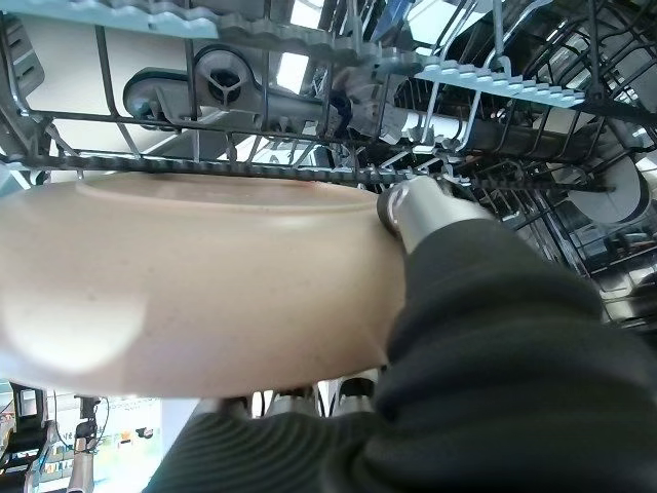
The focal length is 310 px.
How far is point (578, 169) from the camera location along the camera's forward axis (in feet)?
0.976

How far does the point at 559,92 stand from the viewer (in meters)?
0.176

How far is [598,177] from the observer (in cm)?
29.8

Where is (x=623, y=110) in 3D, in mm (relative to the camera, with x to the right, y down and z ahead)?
(196, -91, 203)

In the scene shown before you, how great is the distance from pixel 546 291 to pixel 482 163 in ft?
0.803

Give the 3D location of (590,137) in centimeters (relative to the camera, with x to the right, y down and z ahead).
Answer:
(25.4, -10.7, 29.7)

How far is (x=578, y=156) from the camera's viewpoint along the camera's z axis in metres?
0.297

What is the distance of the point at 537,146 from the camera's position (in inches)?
11.04

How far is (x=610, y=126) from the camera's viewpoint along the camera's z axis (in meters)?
0.286

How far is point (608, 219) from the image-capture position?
29.7 cm

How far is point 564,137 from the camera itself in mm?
293

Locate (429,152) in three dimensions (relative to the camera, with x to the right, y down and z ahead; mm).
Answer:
(81, -74, 237)

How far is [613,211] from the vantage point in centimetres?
29.2
